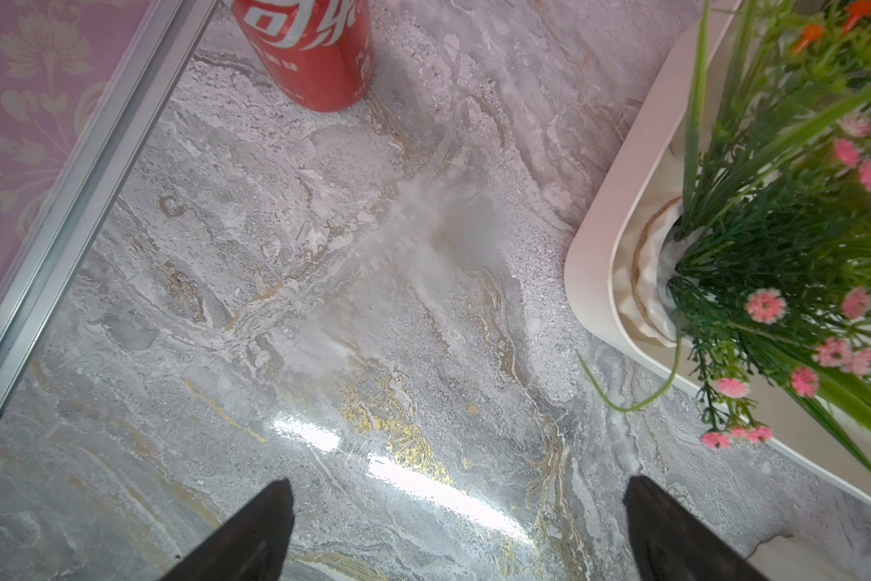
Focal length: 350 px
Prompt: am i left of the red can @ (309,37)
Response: no

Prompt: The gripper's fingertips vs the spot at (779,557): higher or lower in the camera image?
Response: higher

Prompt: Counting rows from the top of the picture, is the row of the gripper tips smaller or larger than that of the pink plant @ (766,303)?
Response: larger

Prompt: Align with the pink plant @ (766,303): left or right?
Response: right

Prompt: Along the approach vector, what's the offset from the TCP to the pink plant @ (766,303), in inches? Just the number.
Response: 1.9

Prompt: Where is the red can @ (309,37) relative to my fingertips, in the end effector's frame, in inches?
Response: left: 2.6 / up: 4.5 / forward: 4.7

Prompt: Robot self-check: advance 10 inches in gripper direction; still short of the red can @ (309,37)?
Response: no

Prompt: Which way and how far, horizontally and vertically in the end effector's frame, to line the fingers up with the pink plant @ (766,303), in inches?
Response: right: 4.4 / up: 1.2

